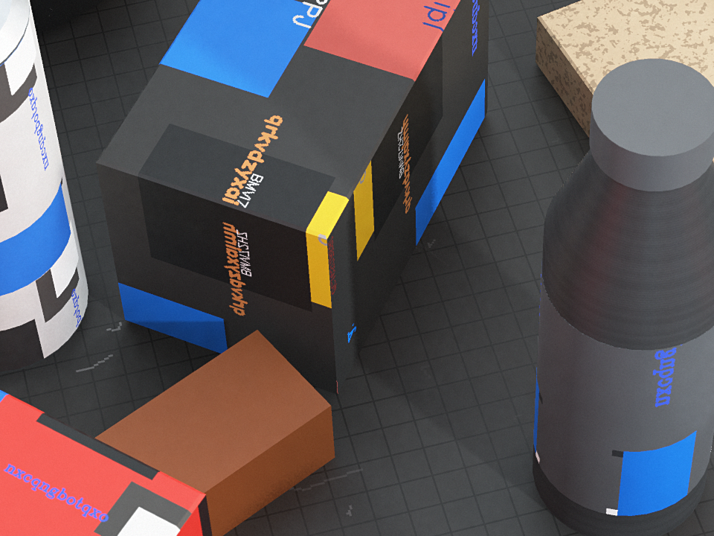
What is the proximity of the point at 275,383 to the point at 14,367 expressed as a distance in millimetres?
84

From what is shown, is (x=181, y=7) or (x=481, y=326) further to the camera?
(x=181, y=7)

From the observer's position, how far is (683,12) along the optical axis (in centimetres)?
76.6

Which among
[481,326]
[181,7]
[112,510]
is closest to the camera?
[112,510]

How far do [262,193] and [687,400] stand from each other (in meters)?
0.128

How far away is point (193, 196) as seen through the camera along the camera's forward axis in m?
0.661

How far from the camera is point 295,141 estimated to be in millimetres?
670

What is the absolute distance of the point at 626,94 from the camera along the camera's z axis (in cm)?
56.8

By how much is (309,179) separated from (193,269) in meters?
0.050

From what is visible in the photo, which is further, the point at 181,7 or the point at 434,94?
the point at 181,7

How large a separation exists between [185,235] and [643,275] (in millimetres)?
151

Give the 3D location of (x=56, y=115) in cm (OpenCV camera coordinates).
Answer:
(-9.7, -4.9, 77.9)

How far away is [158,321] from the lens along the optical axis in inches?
28.37

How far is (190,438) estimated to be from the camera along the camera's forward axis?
671 millimetres

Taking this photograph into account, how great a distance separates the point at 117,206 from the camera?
0.681m

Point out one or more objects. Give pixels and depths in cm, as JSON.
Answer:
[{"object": "box", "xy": [291, 169], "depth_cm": 66.4}]

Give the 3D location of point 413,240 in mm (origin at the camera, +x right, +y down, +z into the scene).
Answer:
(17, -8, 736)

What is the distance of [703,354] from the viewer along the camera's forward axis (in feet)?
2.011
